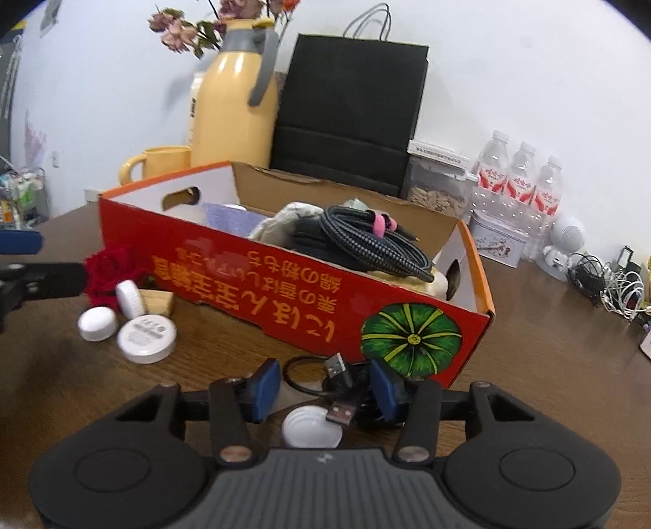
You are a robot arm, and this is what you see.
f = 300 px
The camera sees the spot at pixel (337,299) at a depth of 174 millimeters.
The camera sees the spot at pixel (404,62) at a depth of 382 millimeters.
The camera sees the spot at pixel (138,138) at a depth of 751 millimeters.
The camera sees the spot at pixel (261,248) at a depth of 174 millimeters.
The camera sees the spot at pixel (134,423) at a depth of 59 millimeters.
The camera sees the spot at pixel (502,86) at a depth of 421 millimeters.
